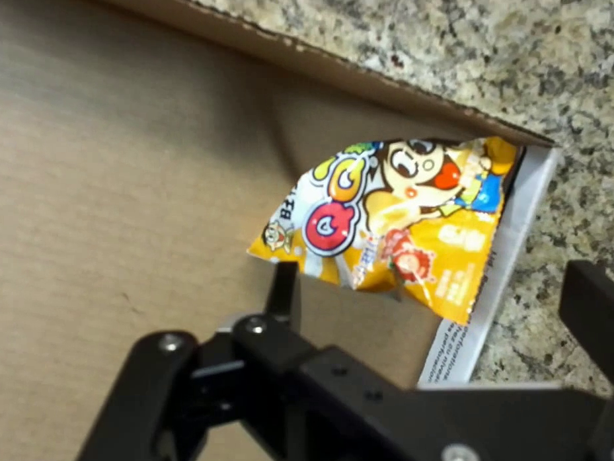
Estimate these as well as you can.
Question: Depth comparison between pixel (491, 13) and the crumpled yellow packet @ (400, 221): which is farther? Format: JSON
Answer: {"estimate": "pixel (491, 13)"}

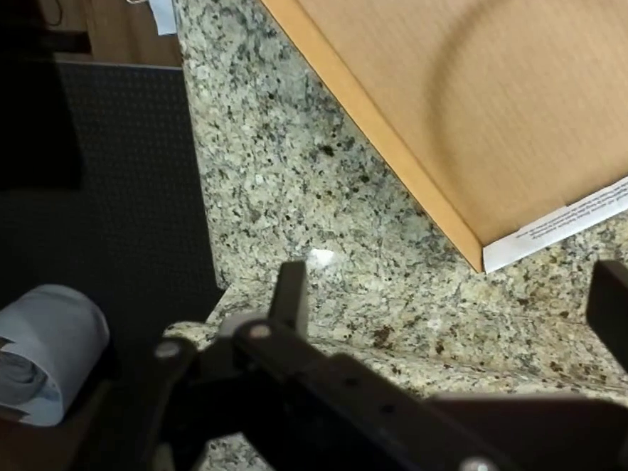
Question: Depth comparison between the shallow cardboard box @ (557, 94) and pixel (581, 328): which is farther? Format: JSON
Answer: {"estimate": "pixel (581, 328)"}

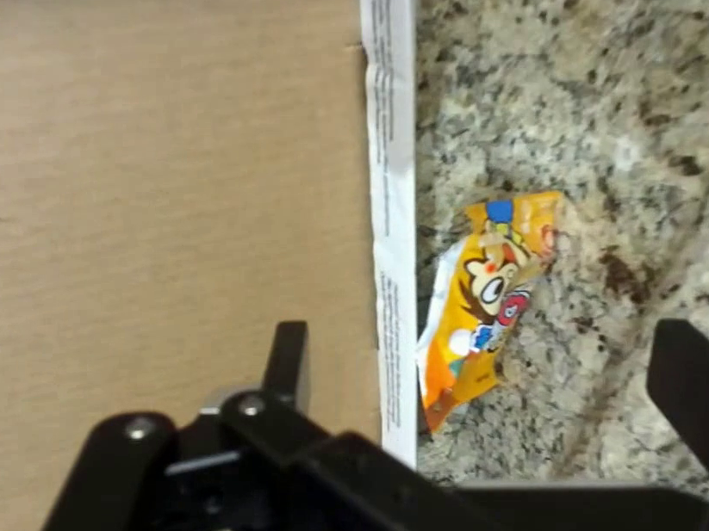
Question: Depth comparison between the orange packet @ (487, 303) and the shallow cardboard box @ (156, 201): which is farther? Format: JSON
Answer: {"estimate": "orange packet"}

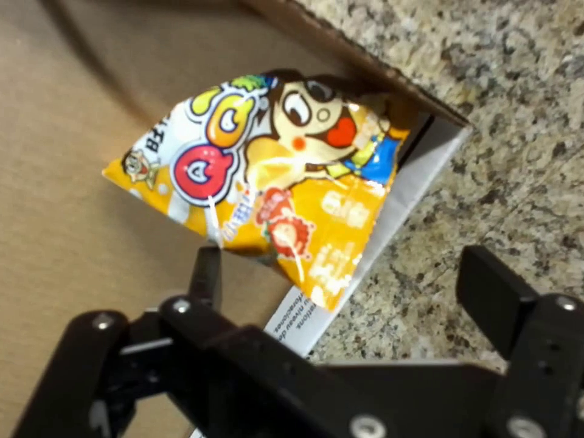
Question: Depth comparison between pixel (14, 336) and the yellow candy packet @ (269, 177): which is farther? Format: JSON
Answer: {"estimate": "pixel (14, 336)"}

